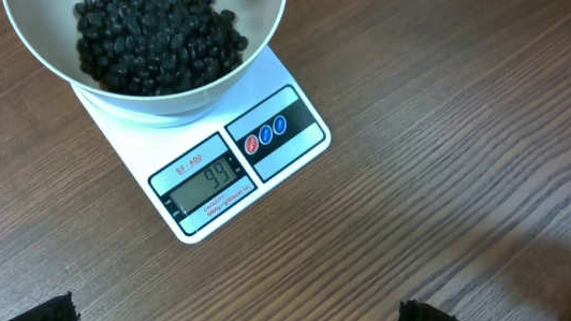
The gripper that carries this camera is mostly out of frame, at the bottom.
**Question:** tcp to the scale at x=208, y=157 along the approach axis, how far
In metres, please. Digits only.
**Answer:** 0.187

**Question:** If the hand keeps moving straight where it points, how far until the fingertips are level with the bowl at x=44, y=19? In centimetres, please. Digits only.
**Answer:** 17.6

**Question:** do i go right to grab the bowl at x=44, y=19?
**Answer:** No.

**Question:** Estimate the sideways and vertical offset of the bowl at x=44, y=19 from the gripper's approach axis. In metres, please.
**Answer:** left by 0.129; up by 0.075

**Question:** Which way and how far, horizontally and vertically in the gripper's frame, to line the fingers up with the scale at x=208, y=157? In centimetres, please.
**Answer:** left by 3.0; down by 2.2

